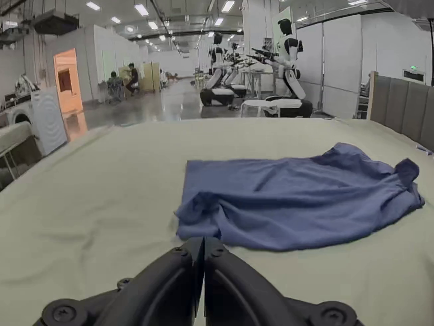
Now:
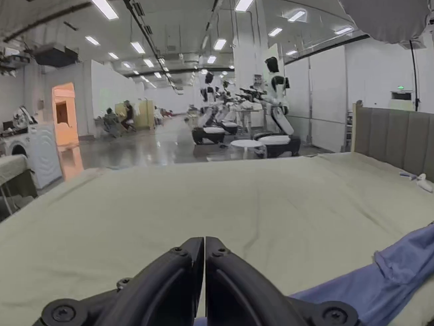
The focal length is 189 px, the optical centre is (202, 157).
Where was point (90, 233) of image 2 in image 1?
[100, 192]
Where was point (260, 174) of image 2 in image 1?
[279, 131]
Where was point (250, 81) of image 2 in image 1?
[260, 44]
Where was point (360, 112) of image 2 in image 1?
[378, 81]
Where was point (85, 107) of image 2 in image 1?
[88, 72]
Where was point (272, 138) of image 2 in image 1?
[283, 101]
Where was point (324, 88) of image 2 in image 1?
[337, 56]
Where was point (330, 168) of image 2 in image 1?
[349, 132]
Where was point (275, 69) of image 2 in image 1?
[288, 31]
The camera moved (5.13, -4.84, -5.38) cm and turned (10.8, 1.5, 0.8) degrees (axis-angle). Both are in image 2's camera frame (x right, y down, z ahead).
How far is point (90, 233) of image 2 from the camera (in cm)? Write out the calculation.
Same point in image 1: (100, 192)
Lens distortion: too large to triangulate
Depth by eye ≈ 45.7 cm
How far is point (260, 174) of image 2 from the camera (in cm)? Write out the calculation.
Same point in image 1: (279, 131)
Lens distortion: too large to triangulate
Depth by eye ≈ 89.5 cm
